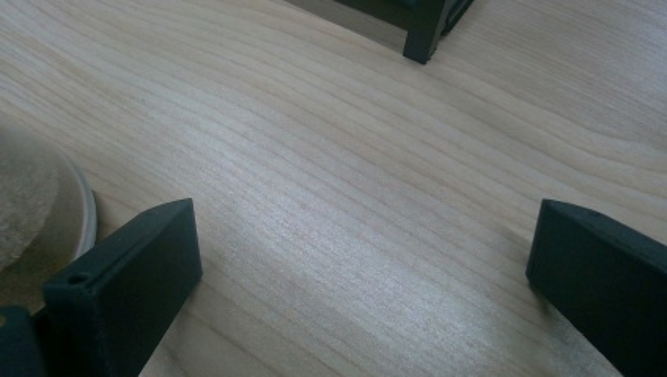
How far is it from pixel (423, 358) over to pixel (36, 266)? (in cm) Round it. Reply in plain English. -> Pixel (36, 266) lies at a distance from pixel (423, 358) of about 10 centimeters.
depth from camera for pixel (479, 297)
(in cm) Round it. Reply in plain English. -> The camera sees pixel (479, 297) at a depth of 9 centimeters.
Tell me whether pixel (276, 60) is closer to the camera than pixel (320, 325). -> no
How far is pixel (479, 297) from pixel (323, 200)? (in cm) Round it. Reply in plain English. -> In the real scene, pixel (479, 297) and pixel (323, 200) are separated by 5 centimeters, point to point.
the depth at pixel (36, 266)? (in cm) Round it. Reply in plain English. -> Pixel (36, 266) appears at a camera distance of 8 centimeters.
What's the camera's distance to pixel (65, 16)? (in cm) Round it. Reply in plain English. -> The depth of pixel (65, 16) is 15 centimeters.
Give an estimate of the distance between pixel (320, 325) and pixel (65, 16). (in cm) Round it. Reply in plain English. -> Between pixel (320, 325) and pixel (65, 16), the distance is 17 centimeters.
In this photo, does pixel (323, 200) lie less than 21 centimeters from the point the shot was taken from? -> yes
